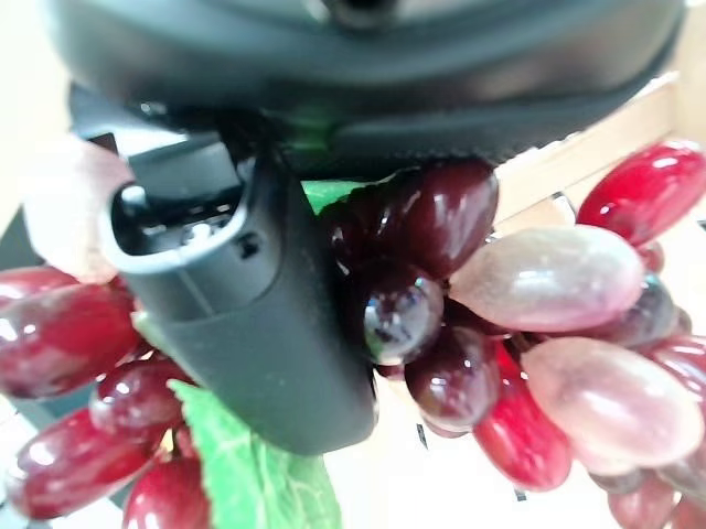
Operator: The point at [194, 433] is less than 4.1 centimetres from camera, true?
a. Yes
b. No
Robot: b.
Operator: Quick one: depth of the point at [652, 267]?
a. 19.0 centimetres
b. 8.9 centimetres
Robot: b.
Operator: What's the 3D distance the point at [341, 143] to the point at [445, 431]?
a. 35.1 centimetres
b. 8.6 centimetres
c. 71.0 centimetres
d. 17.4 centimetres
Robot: b.
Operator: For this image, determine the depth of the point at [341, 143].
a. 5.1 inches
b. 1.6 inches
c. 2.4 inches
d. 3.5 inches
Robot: c.
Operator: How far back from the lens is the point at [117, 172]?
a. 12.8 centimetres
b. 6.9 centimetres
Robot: b.
